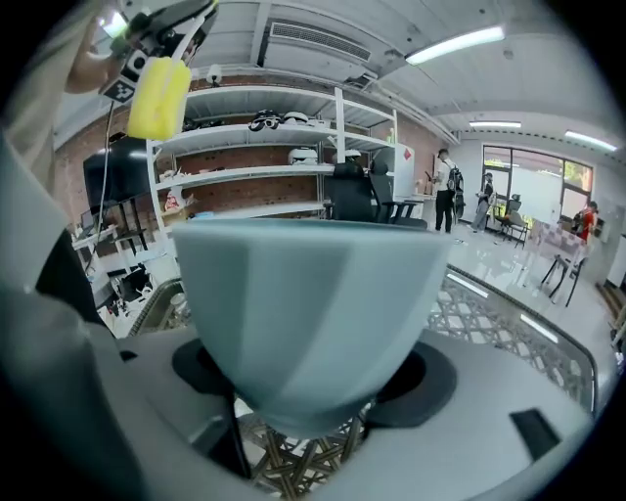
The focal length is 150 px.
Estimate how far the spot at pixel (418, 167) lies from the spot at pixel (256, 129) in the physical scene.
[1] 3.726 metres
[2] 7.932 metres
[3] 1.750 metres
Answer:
[1] 3.726 metres
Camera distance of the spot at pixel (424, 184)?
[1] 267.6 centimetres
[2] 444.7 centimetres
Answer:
[1] 267.6 centimetres
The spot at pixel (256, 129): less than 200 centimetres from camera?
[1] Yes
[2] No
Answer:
[1] Yes
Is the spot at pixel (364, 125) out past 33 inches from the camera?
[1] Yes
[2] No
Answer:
[1] Yes
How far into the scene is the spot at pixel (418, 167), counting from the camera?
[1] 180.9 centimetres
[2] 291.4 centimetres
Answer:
[2] 291.4 centimetres
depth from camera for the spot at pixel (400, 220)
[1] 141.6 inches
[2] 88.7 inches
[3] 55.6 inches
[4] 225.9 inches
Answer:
[3] 55.6 inches
